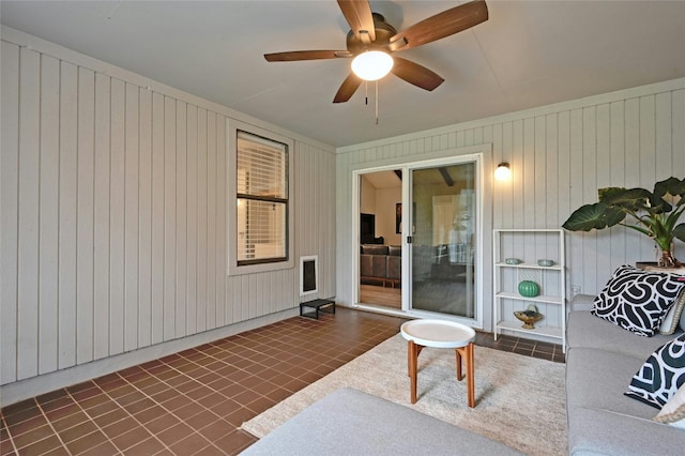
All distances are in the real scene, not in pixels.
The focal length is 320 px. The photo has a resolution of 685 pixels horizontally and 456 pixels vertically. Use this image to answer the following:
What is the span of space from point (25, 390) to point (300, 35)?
10.5ft

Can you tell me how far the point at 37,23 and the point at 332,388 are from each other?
3.25 m

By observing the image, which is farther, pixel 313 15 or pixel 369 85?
pixel 369 85

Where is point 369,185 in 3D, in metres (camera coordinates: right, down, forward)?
(0.88, -1.36, 10.15)

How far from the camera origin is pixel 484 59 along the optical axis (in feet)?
8.31

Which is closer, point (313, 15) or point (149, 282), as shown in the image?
point (313, 15)

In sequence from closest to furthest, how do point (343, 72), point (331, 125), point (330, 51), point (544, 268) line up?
point (330, 51)
point (343, 72)
point (544, 268)
point (331, 125)

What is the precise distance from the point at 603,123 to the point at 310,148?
3.46 meters

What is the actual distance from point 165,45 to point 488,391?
352cm

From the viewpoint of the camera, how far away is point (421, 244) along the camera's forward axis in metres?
4.40

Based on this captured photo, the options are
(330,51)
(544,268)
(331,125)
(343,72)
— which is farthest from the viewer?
(331,125)

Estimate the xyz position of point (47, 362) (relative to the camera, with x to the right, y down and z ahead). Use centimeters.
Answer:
(-217, 99, 232)

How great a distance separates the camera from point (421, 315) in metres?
4.34

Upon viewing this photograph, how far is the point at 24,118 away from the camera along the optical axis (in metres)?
2.23

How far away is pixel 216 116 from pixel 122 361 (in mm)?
2552

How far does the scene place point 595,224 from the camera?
280 centimetres

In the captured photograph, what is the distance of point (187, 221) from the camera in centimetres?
321

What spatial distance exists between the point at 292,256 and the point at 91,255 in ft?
7.48

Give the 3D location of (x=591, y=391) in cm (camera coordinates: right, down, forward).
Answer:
(111, 73, 141)

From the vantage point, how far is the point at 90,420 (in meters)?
2.01

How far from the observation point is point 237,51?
245cm

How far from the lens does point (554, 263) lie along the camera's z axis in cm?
341
